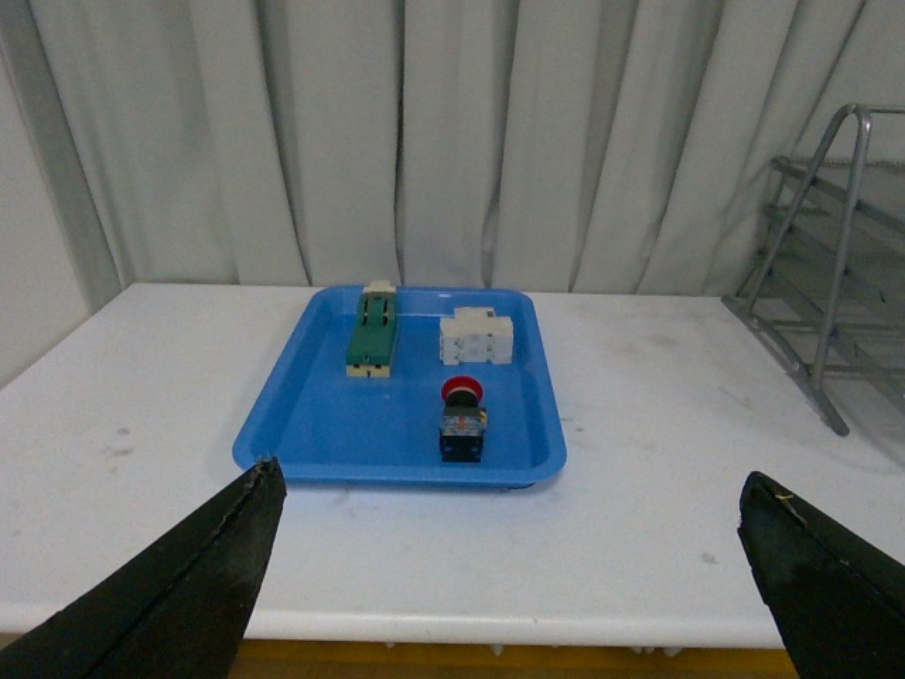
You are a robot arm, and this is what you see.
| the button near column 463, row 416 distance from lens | 0.471 metres |
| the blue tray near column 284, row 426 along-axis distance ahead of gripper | 0.322 metres |
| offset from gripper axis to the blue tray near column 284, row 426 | left: 0.157 metres, then down: 0.242 metres |
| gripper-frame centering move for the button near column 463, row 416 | right: 0.001 metres, then down: 0.216 metres |
